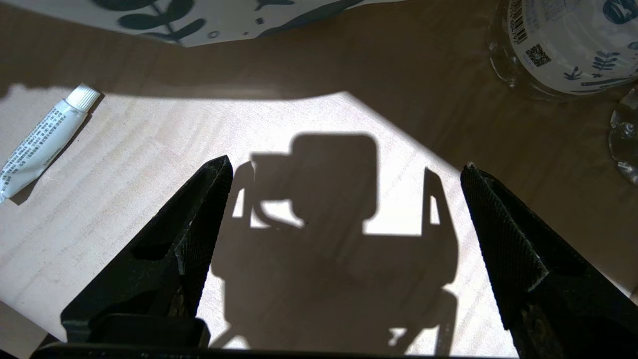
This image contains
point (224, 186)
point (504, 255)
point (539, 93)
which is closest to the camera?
point (504, 255)

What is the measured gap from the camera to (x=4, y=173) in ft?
0.531

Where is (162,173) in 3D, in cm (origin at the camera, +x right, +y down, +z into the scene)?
(-8.7, -0.3, 17.5)

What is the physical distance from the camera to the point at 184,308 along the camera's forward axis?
0.263ft

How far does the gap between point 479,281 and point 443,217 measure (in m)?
0.041

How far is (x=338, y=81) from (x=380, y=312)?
130 mm

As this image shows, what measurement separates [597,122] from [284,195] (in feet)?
0.604

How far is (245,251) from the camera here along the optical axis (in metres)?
0.174

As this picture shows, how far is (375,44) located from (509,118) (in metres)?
0.087

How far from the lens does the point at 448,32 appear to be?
0.183 metres

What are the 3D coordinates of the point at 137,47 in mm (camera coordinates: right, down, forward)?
(-102, -72, 176)

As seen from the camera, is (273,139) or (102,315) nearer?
(102,315)

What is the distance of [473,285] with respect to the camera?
0.578 ft

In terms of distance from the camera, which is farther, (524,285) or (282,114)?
(282,114)

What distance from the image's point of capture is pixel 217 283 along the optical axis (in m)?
0.173

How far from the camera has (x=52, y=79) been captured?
17.5 cm

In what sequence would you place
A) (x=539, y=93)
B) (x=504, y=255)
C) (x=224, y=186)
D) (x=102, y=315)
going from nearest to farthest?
(x=102, y=315), (x=504, y=255), (x=224, y=186), (x=539, y=93)

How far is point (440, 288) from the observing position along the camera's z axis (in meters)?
0.176

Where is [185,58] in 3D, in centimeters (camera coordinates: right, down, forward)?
(-7.5, -6.6, 17.7)

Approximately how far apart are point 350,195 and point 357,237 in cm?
2.4

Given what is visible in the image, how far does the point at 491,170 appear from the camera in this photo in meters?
0.180

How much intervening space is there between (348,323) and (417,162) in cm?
9.7

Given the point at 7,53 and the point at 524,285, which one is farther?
the point at 7,53
